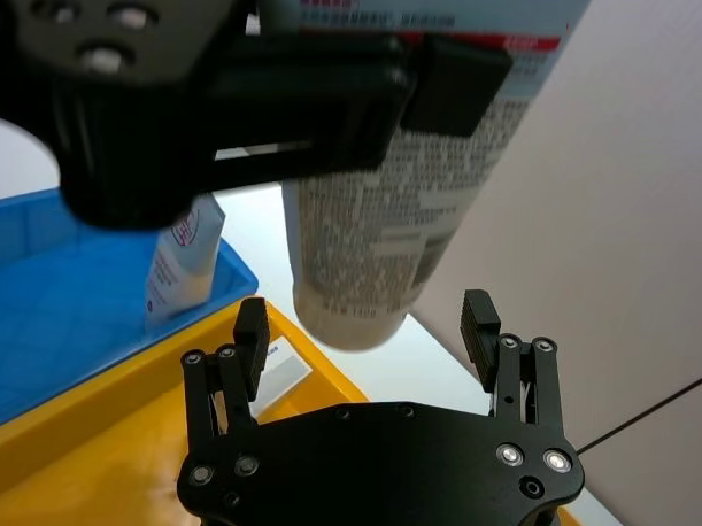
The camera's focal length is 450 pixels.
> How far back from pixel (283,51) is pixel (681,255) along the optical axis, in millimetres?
286
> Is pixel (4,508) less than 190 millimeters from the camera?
nope
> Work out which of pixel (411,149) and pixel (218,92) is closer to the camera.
pixel (218,92)
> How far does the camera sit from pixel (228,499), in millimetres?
88
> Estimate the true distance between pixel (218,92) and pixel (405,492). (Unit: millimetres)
80
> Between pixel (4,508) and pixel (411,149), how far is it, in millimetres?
345
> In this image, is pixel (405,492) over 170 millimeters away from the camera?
nope
